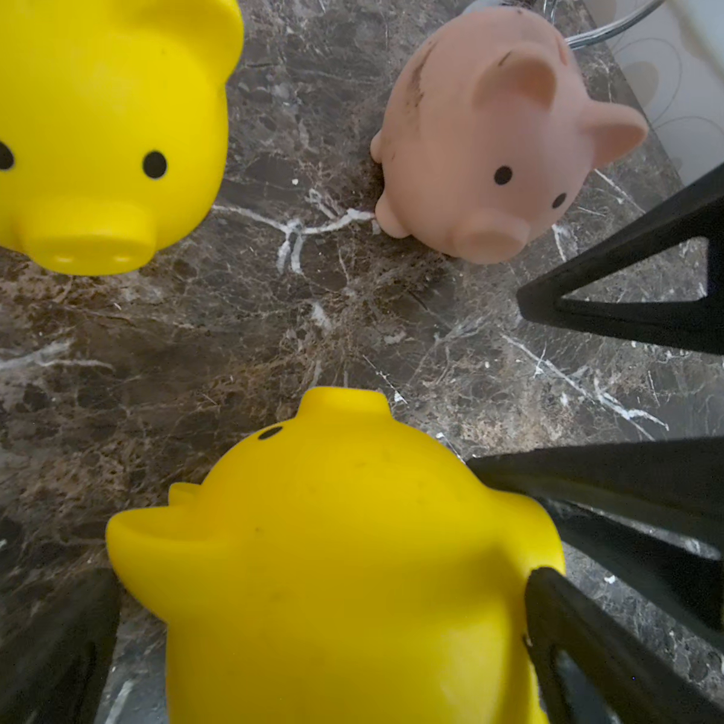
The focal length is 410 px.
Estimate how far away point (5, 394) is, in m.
0.15
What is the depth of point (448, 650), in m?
0.08
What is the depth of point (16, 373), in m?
0.15
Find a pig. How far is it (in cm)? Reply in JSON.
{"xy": [53, 109], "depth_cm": 9.8}
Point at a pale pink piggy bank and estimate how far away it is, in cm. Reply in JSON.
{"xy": [491, 142], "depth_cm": 17.7}
